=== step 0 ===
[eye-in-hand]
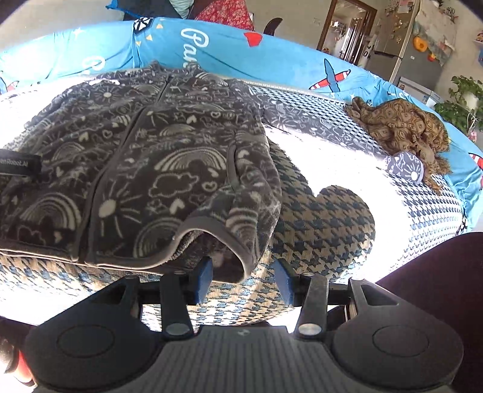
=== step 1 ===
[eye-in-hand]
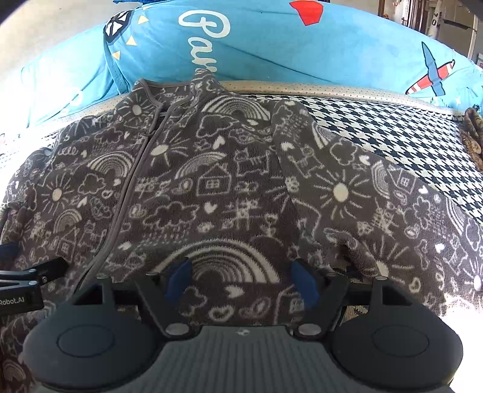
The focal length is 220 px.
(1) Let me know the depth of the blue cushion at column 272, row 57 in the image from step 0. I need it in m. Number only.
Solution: 0.568
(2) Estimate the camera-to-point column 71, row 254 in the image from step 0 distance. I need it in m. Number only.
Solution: 0.145
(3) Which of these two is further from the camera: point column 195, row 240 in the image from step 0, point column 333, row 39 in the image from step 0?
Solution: point column 333, row 39 in the image from step 0
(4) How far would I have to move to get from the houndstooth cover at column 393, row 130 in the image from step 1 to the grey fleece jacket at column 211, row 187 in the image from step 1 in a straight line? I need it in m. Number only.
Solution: 0.264
